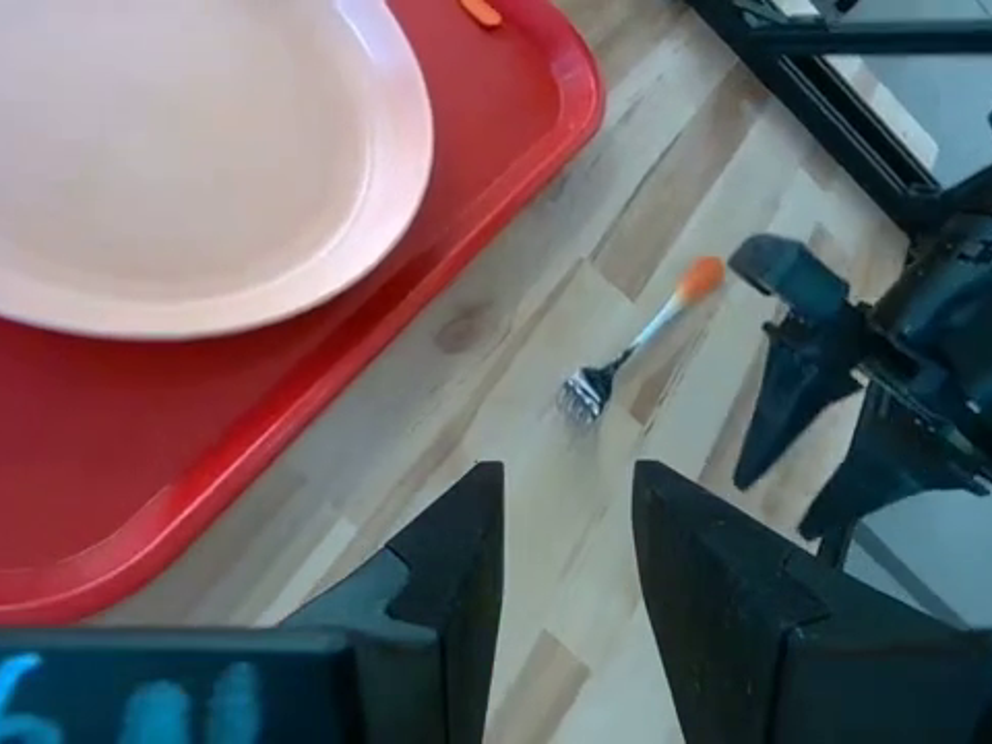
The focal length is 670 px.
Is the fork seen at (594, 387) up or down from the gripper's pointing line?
down
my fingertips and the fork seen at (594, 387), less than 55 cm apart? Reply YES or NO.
YES
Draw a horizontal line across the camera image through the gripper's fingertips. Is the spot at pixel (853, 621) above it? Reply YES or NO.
NO
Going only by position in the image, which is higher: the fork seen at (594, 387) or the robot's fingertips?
the fork seen at (594, 387)
